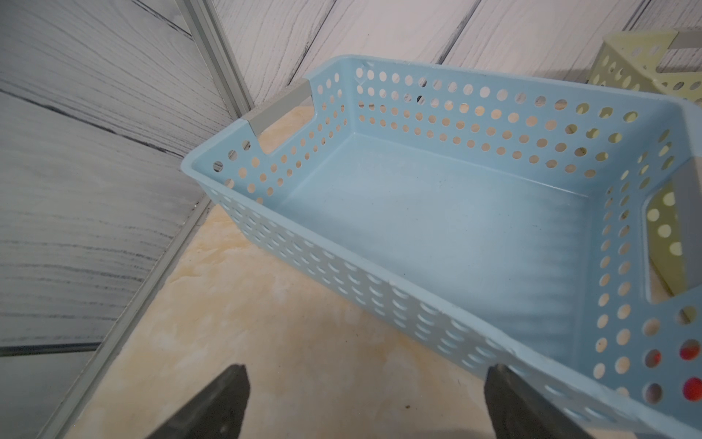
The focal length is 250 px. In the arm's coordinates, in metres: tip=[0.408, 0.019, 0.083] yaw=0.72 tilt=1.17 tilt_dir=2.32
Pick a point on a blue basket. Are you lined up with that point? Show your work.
Blue basket: pixel (454, 195)
Where the gripper would land, going straight down: (368, 401)
Offset right in the picture ≈ 0.089 m
Offset up in the picture ≈ 0.159 m
Picture right, in the arm's axes = (cos(yaw), sin(yaw)) = (cos(0.72), sin(0.72)) = (0.752, 0.659)
Picture up, in the arm's axes = (-sin(yaw), cos(yaw)) = (-0.659, 0.752)
Move = offset right · picture right + offset up · picture up = 0.089 · (0.752, 0.659) + 0.159 · (-0.659, 0.752) = (-0.038, 0.178) m
Goal = tip + move = (0.408, 0.019) + (-0.038, 0.178) = (0.370, 0.197) m
Length of the move = √((-0.038)² + 0.178²) = 0.182 m
Lined up (within 0.02 m)? 0.182 ≥ 0.02, so no
